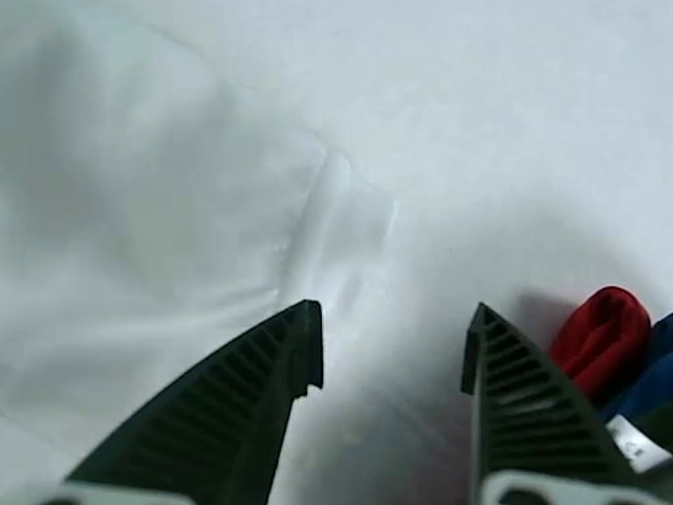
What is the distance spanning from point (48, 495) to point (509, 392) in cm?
7.0

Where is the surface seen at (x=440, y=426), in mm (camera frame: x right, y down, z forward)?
(35, 58, 199)

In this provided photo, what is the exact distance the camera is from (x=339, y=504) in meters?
0.19

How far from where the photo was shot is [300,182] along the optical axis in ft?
0.63

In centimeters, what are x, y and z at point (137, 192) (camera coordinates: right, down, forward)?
(-5.8, -1.7, 17.6)

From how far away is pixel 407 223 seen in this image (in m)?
0.20

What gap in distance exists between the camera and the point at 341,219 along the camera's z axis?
7.66 inches

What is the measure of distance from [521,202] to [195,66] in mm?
121

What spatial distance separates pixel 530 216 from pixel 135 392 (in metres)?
0.14

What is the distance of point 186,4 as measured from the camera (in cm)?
18.4

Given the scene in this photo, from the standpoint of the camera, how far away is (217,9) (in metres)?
0.19

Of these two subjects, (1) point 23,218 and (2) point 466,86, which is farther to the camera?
(2) point 466,86

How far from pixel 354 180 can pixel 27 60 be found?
0.10 metres

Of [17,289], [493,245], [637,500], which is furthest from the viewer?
[493,245]

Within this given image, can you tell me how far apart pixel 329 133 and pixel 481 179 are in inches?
2.28

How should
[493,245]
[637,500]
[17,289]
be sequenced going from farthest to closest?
[493,245] > [17,289] > [637,500]

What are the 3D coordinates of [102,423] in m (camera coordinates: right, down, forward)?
(-0.065, 0.047, 0.170)

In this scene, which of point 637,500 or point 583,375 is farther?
point 583,375

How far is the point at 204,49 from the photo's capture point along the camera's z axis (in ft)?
0.61

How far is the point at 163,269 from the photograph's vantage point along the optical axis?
6.98 inches

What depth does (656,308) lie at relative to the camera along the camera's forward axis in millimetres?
230

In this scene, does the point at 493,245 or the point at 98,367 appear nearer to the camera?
the point at 98,367

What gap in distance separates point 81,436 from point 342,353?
78 millimetres
